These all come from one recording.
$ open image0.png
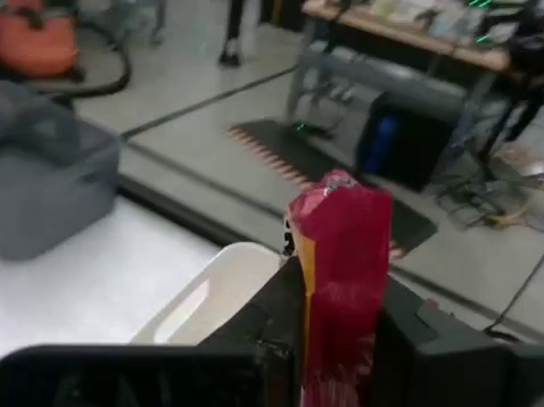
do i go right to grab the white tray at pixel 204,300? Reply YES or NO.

NO.

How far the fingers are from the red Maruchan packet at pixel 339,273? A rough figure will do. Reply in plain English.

4 cm from the fingertips.

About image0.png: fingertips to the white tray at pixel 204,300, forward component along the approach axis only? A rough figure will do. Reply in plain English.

Roughly 13 cm.

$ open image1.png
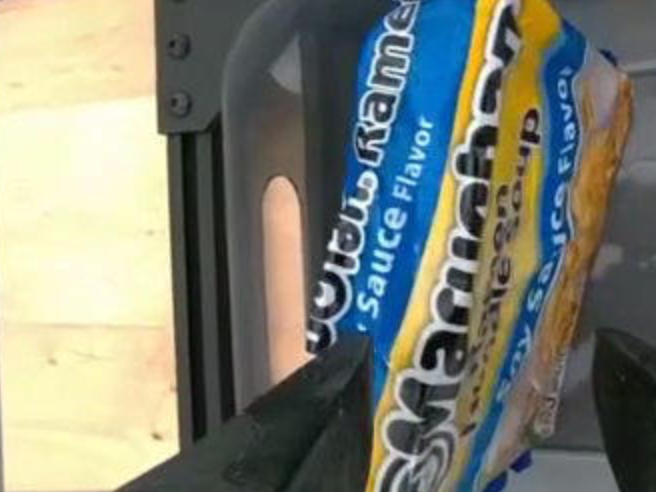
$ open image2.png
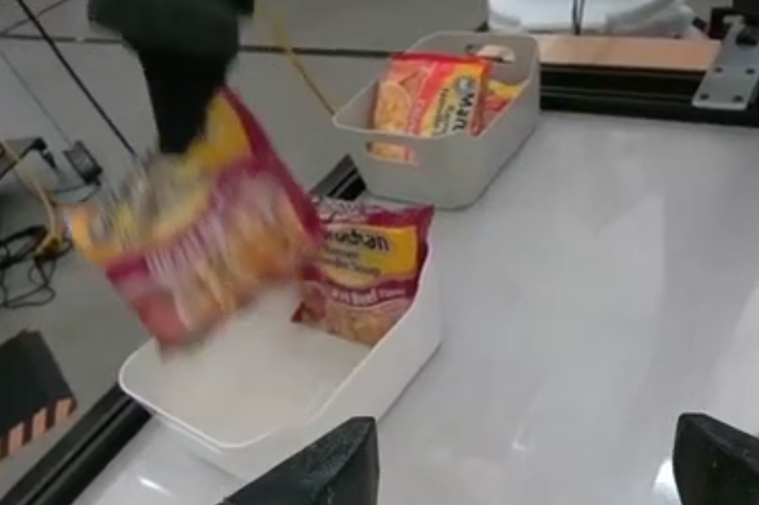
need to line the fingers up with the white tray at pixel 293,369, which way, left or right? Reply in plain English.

For the white tray at pixel 293,369, it's left.

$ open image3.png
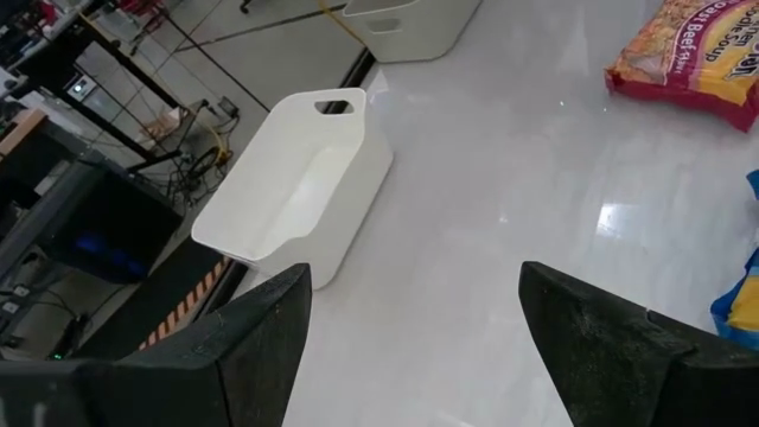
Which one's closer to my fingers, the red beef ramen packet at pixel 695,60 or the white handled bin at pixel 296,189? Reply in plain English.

My pick is the red beef ramen packet.

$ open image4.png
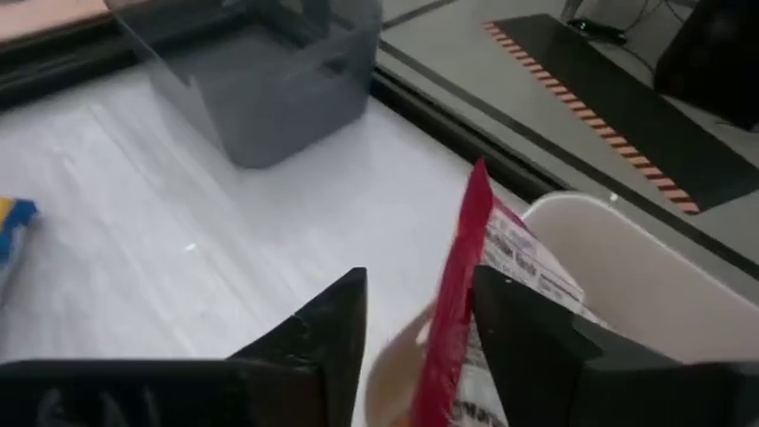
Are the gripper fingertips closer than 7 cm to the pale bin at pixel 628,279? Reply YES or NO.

NO.

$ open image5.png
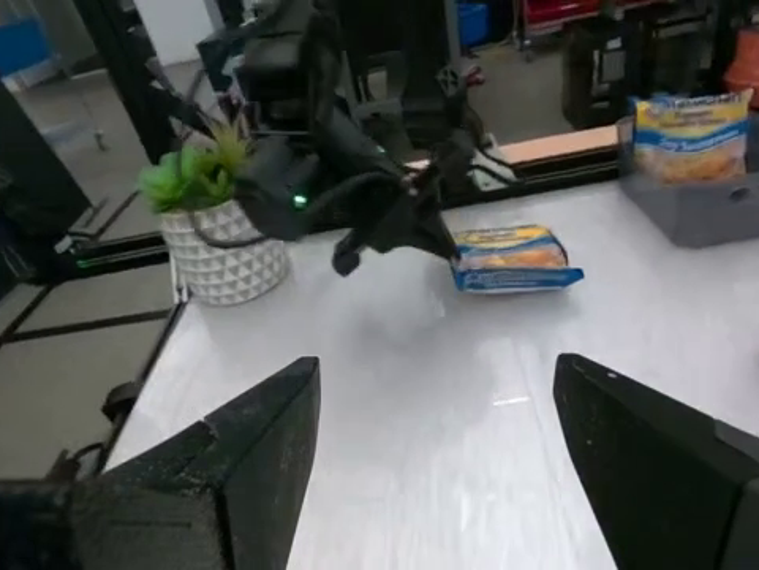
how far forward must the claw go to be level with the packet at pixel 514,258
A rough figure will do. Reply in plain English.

About 39 cm along the axis.

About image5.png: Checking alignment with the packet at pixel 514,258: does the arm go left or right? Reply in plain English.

Right, judging by the image.

